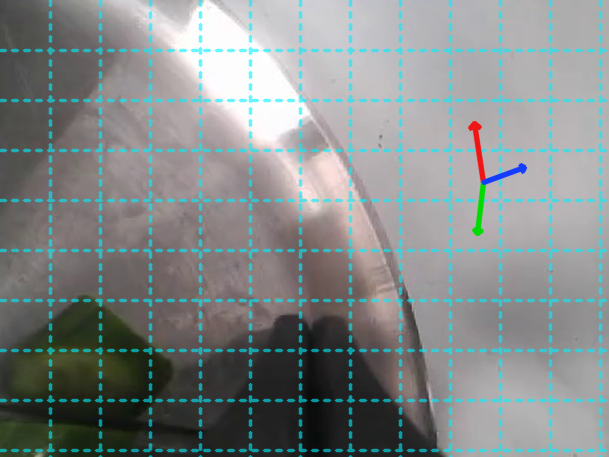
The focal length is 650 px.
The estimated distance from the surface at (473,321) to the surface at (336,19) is 0.11 m.
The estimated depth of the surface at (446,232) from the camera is 0.23 m.
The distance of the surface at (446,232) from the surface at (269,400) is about 0.15 m.
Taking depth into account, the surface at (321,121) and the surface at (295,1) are 0.05 m apart.
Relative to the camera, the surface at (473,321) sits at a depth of 0.22 m.
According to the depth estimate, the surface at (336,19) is 0.23 m from the camera.
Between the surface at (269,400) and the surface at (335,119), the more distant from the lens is the surface at (335,119).
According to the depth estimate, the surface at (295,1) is 0.22 m from the camera.
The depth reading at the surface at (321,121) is 0.21 m.
